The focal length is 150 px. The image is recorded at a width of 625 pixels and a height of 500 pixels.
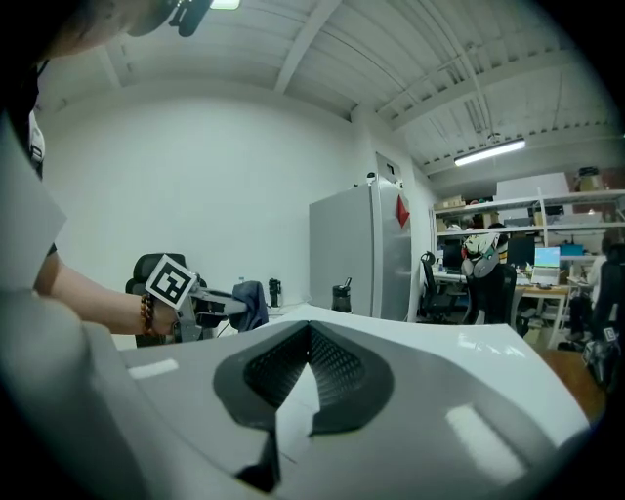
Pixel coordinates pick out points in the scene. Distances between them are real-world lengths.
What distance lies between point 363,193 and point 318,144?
3.009 ft

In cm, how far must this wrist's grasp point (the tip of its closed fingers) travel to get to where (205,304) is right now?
23.3

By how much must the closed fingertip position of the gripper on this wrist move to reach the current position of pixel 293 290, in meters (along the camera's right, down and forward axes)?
(-0.132, 0.271, 0.997)

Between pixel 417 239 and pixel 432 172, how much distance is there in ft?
6.567

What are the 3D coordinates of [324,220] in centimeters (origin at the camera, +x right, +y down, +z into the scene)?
(8.5, -18.2, 93.5)

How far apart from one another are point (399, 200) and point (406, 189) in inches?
43.63

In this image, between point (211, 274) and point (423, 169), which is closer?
point (211, 274)

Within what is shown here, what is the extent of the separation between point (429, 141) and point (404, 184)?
1318mm

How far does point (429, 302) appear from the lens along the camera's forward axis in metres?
1.502

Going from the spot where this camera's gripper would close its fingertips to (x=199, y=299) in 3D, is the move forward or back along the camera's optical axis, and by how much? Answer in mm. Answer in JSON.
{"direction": "forward", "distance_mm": 116}

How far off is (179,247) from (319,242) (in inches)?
36.32

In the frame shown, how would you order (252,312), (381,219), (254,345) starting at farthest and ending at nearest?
1. (381,219)
2. (252,312)
3. (254,345)

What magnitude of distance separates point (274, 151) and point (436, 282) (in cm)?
277.8

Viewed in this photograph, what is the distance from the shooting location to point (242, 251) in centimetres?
94.2

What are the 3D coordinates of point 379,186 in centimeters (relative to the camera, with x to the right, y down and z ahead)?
(32.3, -29.7, 63.5)

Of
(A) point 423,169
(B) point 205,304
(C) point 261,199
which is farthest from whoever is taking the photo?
(A) point 423,169

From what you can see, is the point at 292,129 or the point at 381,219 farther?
the point at 292,129

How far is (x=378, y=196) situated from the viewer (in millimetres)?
636

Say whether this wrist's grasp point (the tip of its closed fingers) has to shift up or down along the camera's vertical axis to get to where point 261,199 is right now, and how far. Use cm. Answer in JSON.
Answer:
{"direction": "up", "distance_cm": 40.5}

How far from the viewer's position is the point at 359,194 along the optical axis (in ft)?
2.370

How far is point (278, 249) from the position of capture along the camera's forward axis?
41.72 inches

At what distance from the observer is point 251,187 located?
3.174 feet

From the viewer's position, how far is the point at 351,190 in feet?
2.518

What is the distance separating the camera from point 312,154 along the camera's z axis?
1.198 metres

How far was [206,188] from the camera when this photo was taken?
827 millimetres

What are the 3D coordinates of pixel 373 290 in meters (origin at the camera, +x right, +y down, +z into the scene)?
(0.300, 0.204, 0.668)

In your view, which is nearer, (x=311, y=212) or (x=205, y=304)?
(x=205, y=304)
